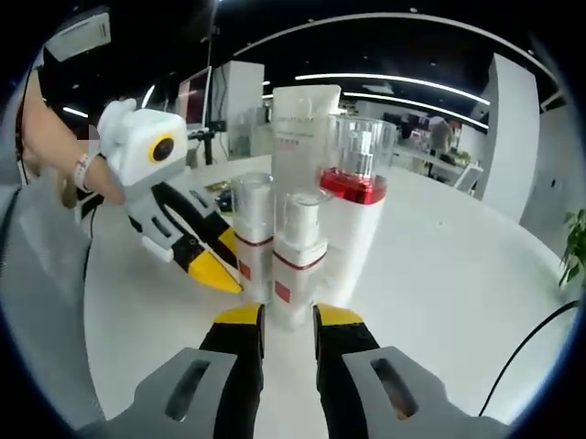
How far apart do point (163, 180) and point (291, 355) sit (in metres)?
0.197

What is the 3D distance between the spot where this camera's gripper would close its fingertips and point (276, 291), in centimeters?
2.3

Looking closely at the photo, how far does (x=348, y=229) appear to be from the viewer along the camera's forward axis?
0.113 meters

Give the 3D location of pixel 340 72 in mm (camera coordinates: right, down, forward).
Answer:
(1256, -3677, 3681)

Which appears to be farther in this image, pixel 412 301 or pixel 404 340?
pixel 412 301

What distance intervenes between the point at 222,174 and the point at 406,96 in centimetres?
526.2

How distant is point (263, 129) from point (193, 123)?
3072 mm

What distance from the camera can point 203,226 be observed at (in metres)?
0.173

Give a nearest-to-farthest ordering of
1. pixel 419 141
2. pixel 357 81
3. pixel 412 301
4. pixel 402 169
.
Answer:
pixel 412 301, pixel 402 169, pixel 419 141, pixel 357 81

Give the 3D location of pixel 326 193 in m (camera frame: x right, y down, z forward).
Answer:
(0.021, -0.016, 0.111)

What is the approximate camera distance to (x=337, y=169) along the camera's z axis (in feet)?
0.377

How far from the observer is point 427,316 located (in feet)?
0.502

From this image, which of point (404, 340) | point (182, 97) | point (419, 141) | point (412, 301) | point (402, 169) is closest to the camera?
point (404, 340)

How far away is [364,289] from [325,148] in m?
0.158

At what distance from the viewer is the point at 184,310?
0.157m

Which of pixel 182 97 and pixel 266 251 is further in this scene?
pixel 182 97

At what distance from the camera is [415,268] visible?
0.733 ft

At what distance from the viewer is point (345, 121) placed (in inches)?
4.08

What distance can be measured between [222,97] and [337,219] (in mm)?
4903

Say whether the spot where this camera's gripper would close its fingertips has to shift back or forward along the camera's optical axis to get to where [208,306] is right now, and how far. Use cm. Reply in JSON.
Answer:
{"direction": "forward", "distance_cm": 3.9}

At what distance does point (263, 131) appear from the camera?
11.145 ft

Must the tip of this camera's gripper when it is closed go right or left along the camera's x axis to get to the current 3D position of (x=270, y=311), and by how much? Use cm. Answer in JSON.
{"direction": "left", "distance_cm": 2.9}

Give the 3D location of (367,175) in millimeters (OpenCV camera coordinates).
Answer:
(44, -26, 102)

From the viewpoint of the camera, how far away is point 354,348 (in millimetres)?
62

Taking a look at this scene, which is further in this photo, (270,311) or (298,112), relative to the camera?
(270,311)

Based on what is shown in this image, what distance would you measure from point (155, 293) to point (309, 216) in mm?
192

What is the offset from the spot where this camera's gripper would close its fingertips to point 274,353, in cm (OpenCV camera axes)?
(-2.4, 5.4, 0.4)
